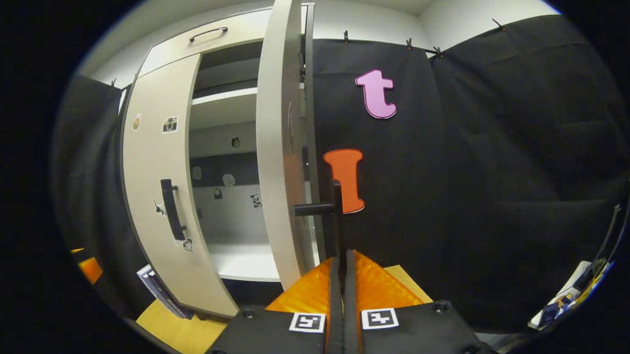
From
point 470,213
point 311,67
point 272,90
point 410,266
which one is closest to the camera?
point 272,90

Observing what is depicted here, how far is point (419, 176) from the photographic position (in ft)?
2.813

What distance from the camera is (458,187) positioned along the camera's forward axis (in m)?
0.817

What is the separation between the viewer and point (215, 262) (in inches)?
18.01

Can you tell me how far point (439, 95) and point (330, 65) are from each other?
0.652 meters

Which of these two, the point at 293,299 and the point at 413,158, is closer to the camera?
the point at 293,299

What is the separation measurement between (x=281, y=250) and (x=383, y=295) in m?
0.073

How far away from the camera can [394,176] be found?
850 millimetres

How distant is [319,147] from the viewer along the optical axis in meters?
0.815

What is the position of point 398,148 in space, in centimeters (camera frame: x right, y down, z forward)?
(38.4, -15.1, 84.2)

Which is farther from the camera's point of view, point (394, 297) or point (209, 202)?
point (209, 202)

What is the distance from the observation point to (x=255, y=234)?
673 millimetres

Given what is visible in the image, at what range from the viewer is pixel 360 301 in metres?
0.075

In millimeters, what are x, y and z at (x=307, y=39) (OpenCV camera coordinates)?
(-29, -330, 325)

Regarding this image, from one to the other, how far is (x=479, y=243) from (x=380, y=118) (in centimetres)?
87.7

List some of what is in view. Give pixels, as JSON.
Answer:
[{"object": "books", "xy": [158, 288]}]

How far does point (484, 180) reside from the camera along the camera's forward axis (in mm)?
678

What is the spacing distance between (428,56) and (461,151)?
72.2cm
